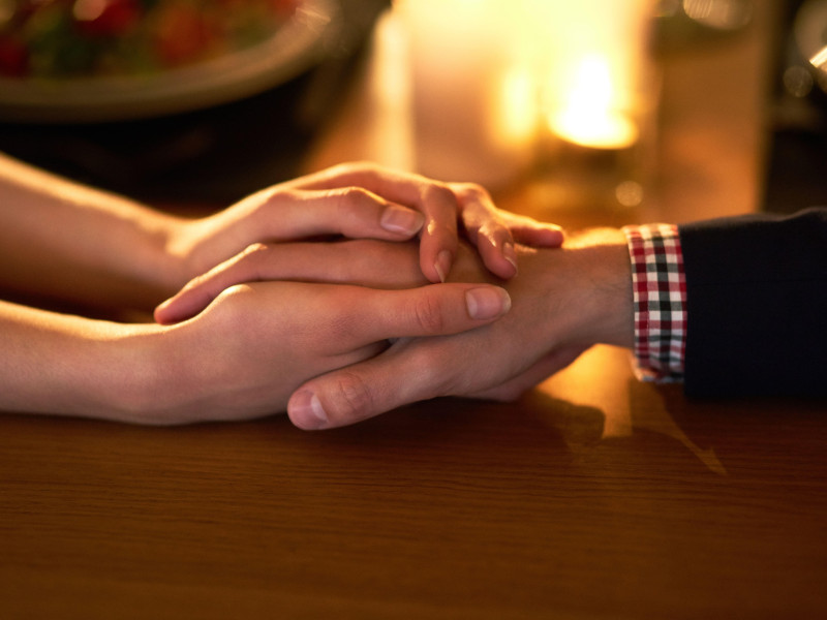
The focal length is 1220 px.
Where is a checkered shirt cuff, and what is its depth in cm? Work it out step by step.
Position in the image: (659, 301)
Opposite edges: (654, 224), (663, 381)
Apparent size = √((663 − 654)² + (381 − 224)²) = 157 px
True size ≈ 7.2 cm
Depth = focal length × true size / apparent size = 1220 × 7.2 / 157 = 55.9 cm
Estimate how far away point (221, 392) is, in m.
0.542
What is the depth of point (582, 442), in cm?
53.2
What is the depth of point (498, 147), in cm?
75.4
